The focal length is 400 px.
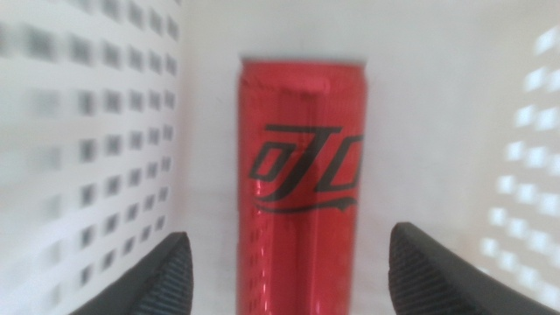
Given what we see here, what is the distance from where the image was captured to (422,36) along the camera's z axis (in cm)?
18.5

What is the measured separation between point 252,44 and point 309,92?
0.171ft

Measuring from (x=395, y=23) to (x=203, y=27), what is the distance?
0.302 ft

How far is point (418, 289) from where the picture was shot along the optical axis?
9.9cm

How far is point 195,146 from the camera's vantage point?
20.9 cm

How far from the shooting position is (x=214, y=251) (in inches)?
8.59

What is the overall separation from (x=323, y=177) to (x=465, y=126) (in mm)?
81

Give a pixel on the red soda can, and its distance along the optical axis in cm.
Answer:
[301,183], 16.3 cm

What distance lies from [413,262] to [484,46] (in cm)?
13.2

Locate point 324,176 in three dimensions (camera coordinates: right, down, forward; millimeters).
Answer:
(18, 8, 164)

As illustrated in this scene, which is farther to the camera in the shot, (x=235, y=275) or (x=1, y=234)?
(x=235, y=275)

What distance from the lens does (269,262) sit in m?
0.17

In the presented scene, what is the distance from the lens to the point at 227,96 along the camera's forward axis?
0.661ft

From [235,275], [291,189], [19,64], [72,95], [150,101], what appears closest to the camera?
[19,64]

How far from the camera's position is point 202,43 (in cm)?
19.7

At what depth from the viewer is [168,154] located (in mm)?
203

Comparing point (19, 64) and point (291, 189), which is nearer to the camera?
point (19, 64)

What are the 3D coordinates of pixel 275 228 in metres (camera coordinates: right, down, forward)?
(-0.002, 0.031, 0.168)
